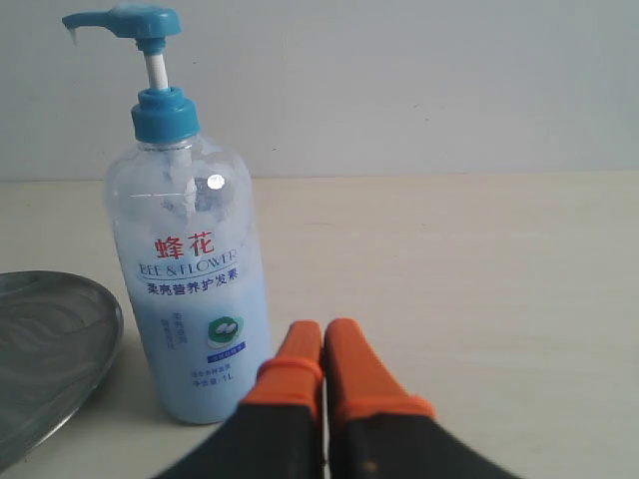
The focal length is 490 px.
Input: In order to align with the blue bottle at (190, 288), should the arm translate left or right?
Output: Left.
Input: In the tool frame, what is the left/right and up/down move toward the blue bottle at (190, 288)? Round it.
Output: Left 0.07 m and down 0.06 m.
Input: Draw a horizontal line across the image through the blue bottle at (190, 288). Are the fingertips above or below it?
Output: Below.
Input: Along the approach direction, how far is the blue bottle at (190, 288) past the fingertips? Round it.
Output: 0.16 m.
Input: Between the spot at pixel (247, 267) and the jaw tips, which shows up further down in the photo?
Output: The jaw tips.
